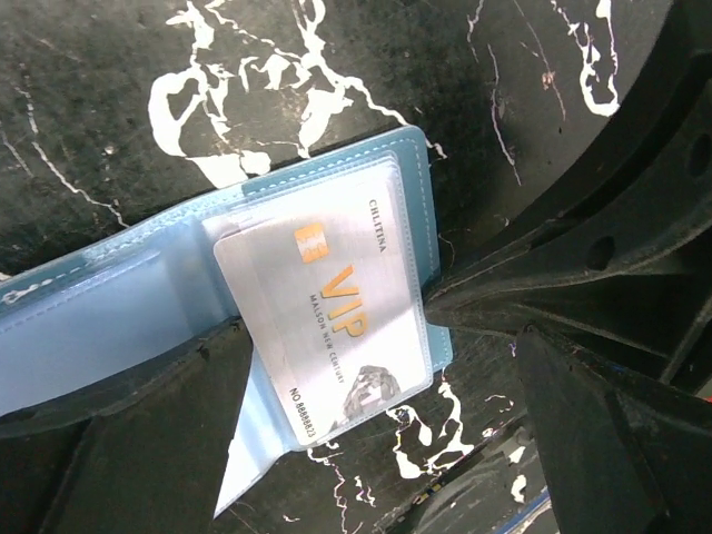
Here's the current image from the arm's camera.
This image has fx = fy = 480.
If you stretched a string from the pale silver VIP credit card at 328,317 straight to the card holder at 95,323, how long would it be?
65 mm
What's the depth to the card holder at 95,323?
131 mm
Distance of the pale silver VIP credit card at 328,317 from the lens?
157 mm
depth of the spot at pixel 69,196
122 mm
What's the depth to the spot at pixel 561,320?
142 mm
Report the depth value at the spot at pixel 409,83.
147 mm
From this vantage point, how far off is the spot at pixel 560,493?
109 mm
